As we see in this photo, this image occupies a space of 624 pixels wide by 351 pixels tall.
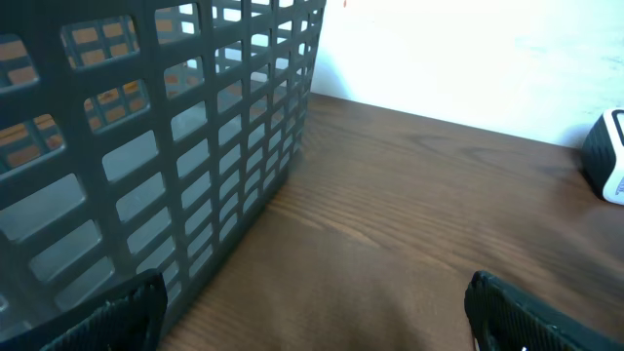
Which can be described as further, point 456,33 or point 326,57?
point 326,57

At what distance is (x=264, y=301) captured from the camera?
0.265 meters

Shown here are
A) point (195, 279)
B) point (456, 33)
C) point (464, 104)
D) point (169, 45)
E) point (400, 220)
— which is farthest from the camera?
point (464, 104)

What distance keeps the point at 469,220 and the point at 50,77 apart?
1.268ft

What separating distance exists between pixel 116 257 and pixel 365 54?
0.537m

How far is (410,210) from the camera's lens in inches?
14.74

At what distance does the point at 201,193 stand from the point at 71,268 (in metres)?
0.083

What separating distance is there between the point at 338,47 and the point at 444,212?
368 millimetres

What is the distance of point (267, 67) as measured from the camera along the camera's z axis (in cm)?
23.5

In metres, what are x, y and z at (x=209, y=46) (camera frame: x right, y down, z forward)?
(-0.052, -0.064, 0.155)

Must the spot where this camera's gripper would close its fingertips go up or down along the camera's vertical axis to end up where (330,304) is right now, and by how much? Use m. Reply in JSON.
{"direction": "down", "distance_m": 0.075}

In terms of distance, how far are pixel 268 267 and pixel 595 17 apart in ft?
1.793

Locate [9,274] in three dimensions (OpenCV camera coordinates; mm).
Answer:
(-96, 31, 99)

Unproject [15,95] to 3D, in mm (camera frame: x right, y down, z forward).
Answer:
(-80, -22, 84)

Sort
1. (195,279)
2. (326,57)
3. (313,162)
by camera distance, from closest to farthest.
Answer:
1. (195,279)
2. (313,162)
3. (326,57)

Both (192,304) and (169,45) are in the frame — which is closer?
(169,45)

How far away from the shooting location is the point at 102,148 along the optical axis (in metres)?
0.116

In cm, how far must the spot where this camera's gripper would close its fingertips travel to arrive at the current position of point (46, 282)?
9.7

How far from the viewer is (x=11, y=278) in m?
0.100

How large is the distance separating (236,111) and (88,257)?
4.48 inches

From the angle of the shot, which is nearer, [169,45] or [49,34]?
[49,34]

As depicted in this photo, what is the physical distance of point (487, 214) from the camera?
380mm

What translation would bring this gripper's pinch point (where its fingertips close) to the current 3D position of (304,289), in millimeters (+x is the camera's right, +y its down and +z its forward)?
(-8, 65, 182)

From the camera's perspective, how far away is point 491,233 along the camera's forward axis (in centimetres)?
35.2

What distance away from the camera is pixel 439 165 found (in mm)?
461

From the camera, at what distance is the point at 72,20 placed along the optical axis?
9.2 cm

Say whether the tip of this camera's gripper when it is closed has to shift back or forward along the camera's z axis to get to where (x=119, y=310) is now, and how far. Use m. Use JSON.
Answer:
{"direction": "back", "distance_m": 0.018}
